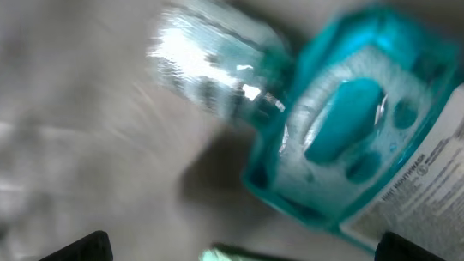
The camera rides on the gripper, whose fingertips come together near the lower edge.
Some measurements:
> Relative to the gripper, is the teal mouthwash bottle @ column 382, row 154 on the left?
Nope.
